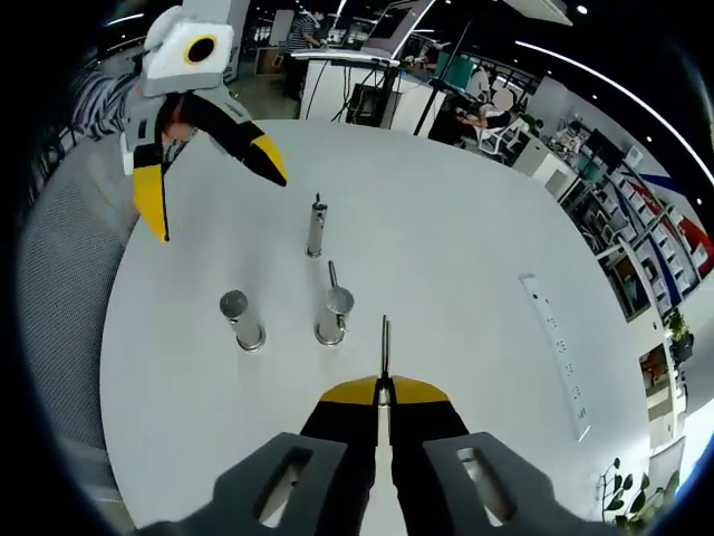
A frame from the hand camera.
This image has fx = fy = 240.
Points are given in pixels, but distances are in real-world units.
How far are point column 258, row 92 and point column 418, row 78 from each other? Round it.
Approximately 2.4 metres
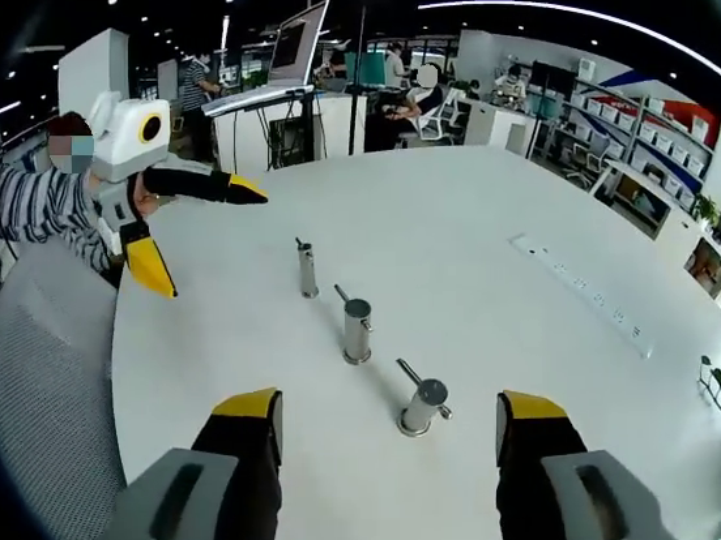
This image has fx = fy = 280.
How far are point column 350, row 223 and point column 363, row 416 from each other? Round it.
Approximately 0.3 metres
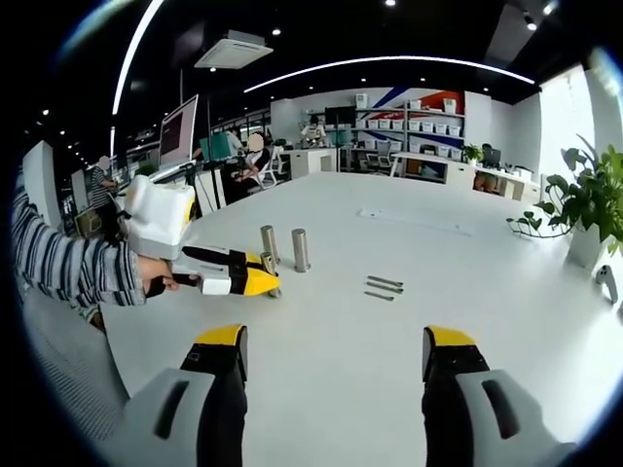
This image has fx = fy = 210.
How far are point column 481, row 118 and point column 361, row 328 from each other? Round it.
Approximately 5.7 metres
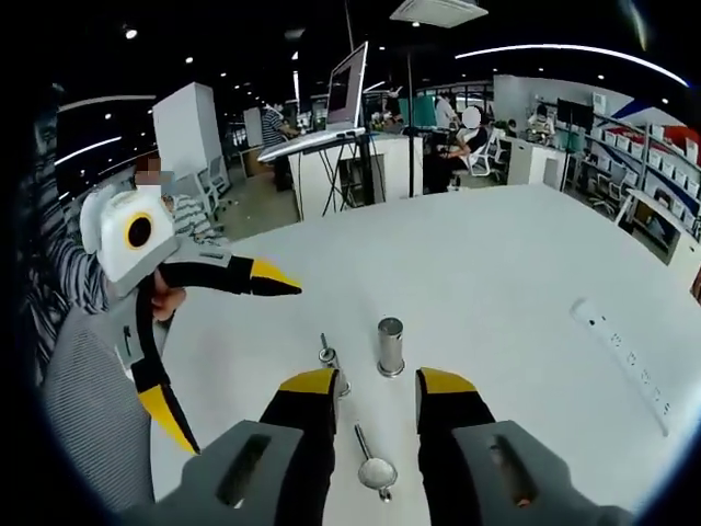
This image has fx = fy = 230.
How far are point column 498, row 173 and point column 506, row 275 from each other? Round it.
Approximately 3.5 metres
